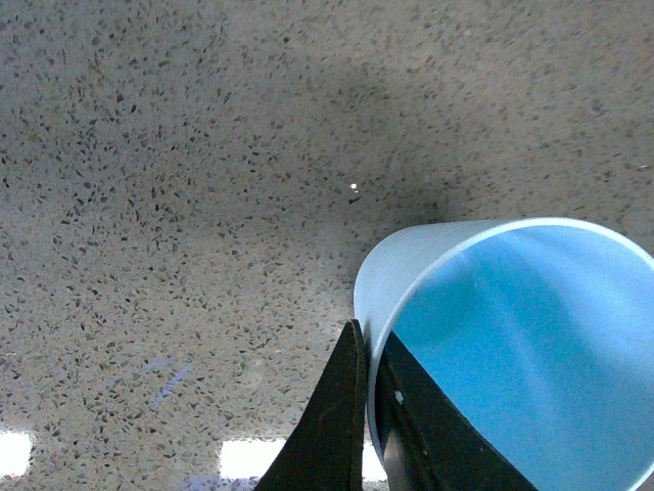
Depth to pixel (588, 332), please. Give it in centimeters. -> 11
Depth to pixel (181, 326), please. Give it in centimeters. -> 16
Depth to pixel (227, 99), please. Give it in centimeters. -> 16
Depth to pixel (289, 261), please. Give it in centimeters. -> 17
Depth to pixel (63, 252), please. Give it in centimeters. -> 15
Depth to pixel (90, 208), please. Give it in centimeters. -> 16
